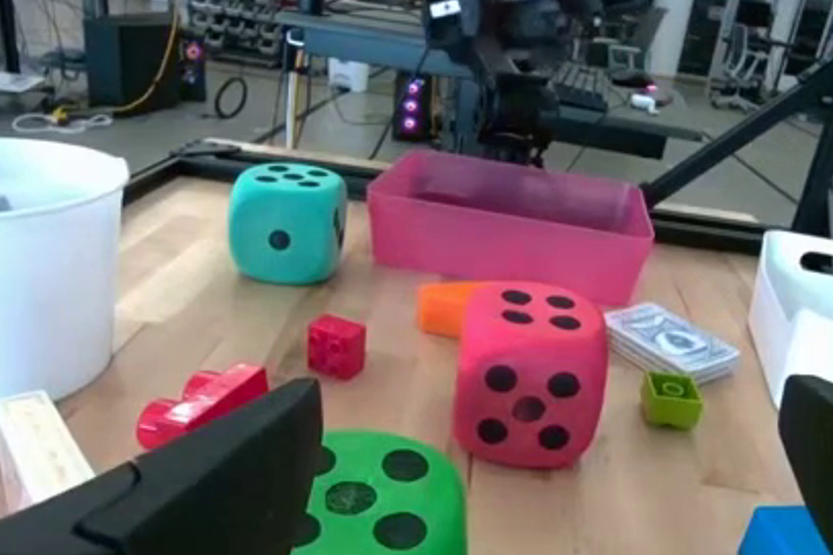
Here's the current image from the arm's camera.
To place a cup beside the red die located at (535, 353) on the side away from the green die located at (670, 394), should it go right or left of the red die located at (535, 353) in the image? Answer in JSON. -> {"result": "left"}
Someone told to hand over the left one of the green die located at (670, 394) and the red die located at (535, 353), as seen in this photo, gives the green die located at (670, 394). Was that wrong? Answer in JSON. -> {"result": "yes"}
